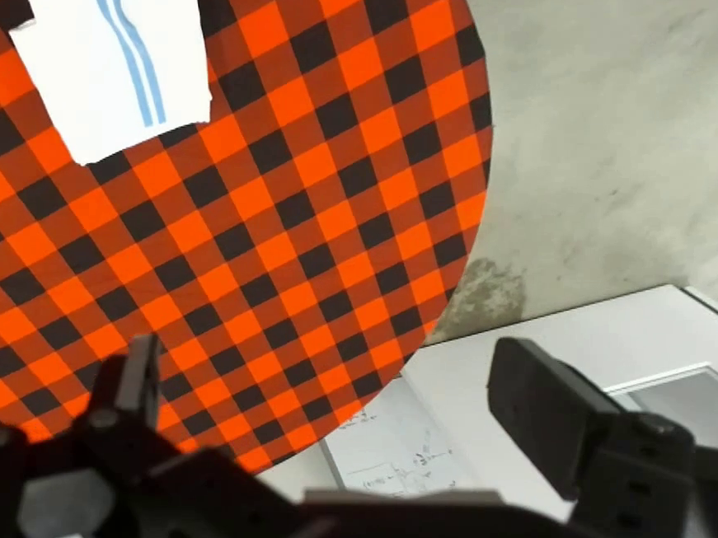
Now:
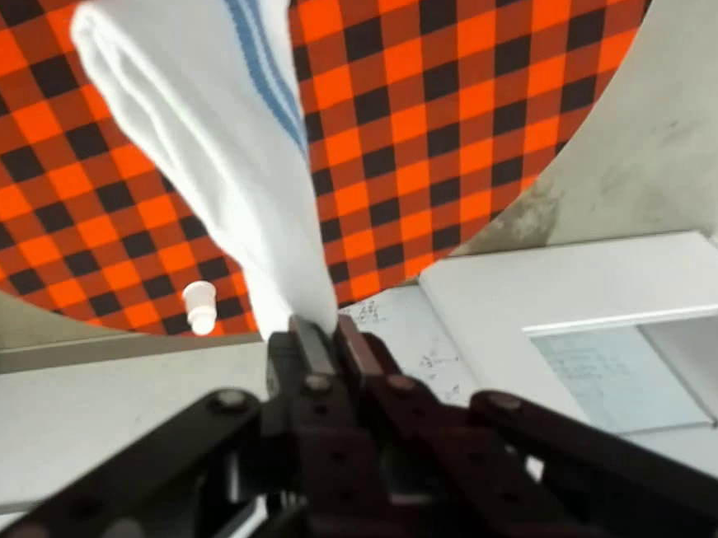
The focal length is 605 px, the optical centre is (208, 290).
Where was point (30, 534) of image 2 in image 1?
on the gripper
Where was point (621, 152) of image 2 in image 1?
[570, 225]
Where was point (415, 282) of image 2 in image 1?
[396, 377]
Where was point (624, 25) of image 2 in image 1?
[476, 191]
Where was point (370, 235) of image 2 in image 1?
[294, 392]
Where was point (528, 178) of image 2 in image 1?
[432, 322]
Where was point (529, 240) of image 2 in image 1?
[503, 317]
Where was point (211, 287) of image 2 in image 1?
hidden
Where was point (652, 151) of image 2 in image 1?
[601, 219]
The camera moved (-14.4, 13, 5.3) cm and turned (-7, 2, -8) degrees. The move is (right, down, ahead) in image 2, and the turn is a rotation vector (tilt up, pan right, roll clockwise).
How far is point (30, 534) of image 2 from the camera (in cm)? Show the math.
In image 1: it moves with the camera, so can't triangulate
Depth by eye ≈ 8.6 cm
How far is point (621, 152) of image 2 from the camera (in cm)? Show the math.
In image 1: (570, 225)
Lens distortion: small
Corrected for the turn = (570, 225) rotated by (7, -2, 8) degrees = (558, 201)
Parallax in x = 558 - 621 = -63 px
Pixels from centre = 558 - 208 = 350 px
Depth = (focal length · move right - pixels from centre · move ahead) / parallax = (605 · (-14.4) - 350 · 5.3) / (-63) = (-8712 - 1855) / (-63) = -10567 / (-63) = 167.7 cm
